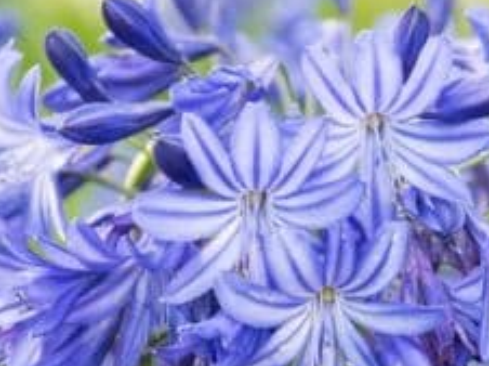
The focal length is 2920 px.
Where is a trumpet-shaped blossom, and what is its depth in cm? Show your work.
Pixel: (245, 195)
Endpoints: (165, 241), (323, 152)
Size in the image = √((323 - 165)² + (241 - 152)²) = 181 px
Actual size ≈ 3.9 cm
Depth = focal length × actual size / size in the image = 2920 × 3.9 / 181 = 62.9 cm
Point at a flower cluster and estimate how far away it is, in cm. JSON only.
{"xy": [314, 271], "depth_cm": 63.2}
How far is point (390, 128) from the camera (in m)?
0.64
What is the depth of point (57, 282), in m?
0.65
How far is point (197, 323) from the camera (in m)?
0.64
